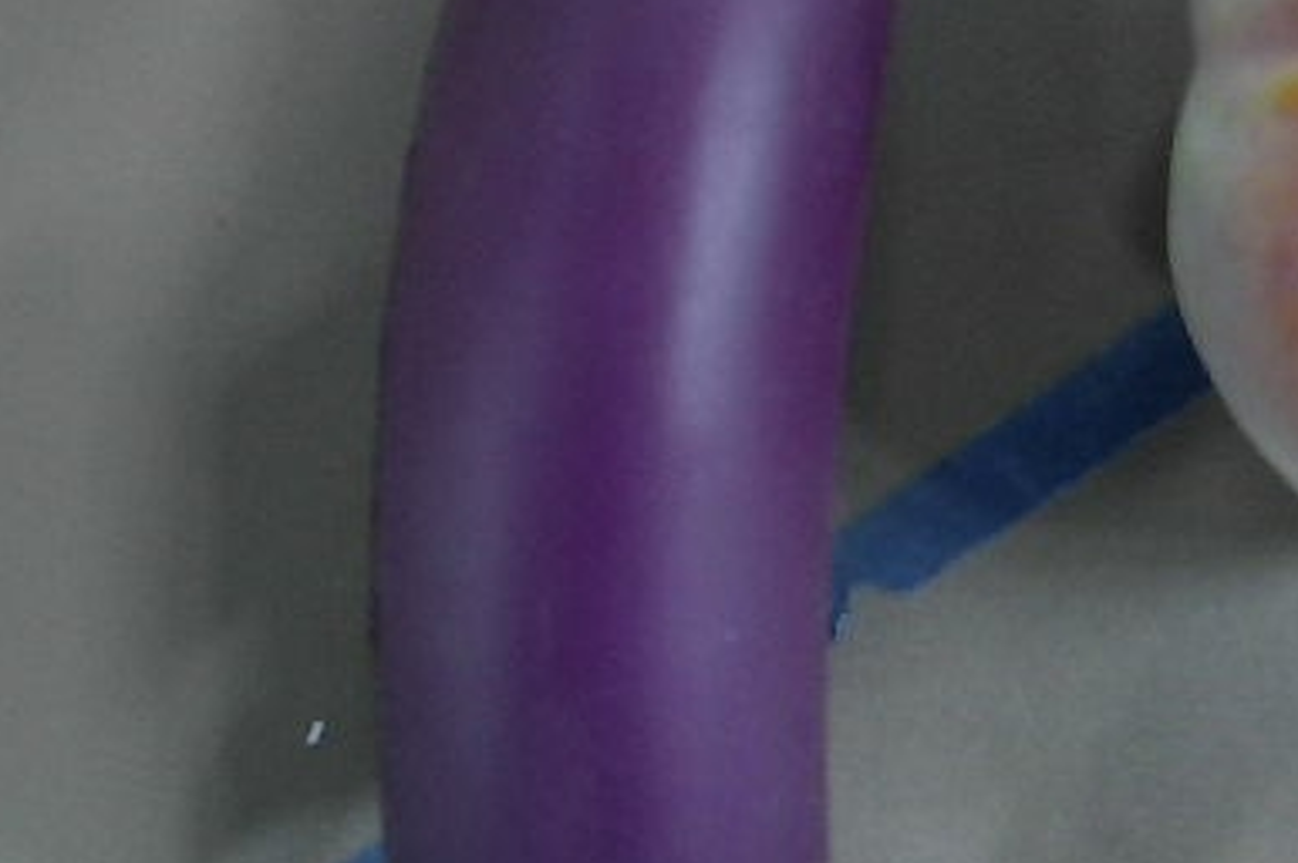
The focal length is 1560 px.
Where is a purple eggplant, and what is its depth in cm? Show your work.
Position in the image: (652, 79)
Endpoints: (385, 331), (846, 358)
Span in pixels = √((846 - 385)² + (358 - 331)²) = 462 px
Real span ≈ 4.0 cm
Distance = focal length · real span / span in pixels = 1560 · 4.0 / 462 = 13.5 cm
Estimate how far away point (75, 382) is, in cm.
16.5
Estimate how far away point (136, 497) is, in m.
0.165
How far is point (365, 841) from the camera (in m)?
0.164
